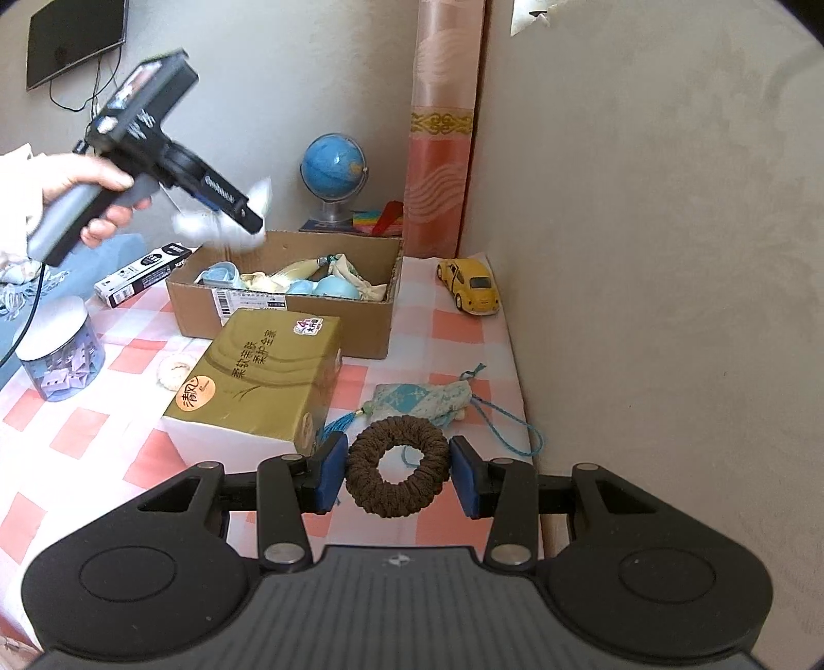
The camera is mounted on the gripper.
> Would a 10 centimeters gap between the fingers be wide enough for the yellow toy car?
Yep.
> Where the yellow toy car at x=471, y=286 currently is, that's where the gold tissue pack at x=261, y=376 should go; what's the move in the camera's left/right, up/down and forward/back directions?
Right: 17.3 centimeters, up: 9.1 centimeters and forward: 18.2 centimeters.
